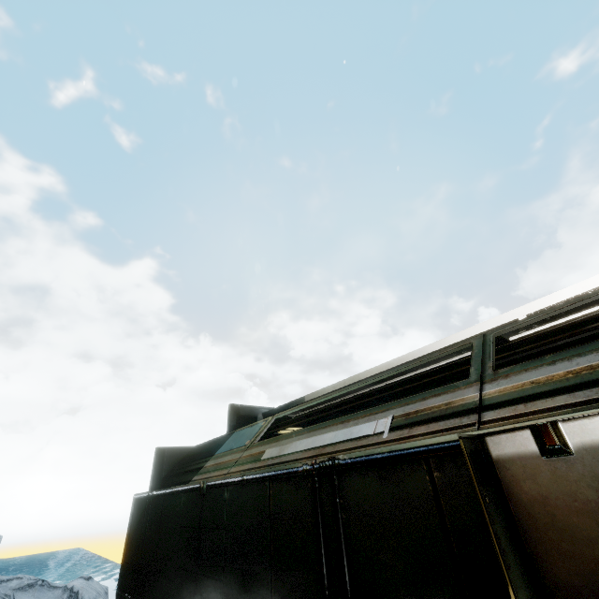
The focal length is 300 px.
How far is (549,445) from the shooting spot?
159 cm

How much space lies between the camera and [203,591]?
10.9ft

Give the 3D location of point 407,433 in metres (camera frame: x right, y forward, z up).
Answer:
(0.85, 2.36, -1.06)

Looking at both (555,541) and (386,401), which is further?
(386,401)

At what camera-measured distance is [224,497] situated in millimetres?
3539

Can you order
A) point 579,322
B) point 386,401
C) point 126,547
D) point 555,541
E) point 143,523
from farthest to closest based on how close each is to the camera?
point 386,401 → point 126,547 → point 143,523 → point 579,322 → point 555,541

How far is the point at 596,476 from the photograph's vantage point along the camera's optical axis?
1424 millimetres

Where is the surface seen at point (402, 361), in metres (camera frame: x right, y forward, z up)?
(1.97, 5.71, -1.19)

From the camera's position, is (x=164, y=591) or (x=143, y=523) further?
(x=143, y=523)

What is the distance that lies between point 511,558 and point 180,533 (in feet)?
14.0

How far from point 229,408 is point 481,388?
747 centimetres

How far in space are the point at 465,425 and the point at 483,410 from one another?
0.53ft

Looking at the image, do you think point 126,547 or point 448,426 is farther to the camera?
point 126,547

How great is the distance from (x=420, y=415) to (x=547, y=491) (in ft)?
3.12

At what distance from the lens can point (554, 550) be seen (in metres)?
1.48

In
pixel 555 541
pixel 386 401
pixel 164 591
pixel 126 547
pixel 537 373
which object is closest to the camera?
pixel 555 541

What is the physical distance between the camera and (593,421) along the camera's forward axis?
1.48m

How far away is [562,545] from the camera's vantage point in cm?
146

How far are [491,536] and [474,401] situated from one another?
0.86 metres

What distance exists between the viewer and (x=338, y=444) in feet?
9.61

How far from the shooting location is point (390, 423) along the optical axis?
2619 millimetres

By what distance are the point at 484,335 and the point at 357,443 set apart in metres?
1.58

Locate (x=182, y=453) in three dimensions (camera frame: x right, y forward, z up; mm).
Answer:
(-2816, 7180, -3691)
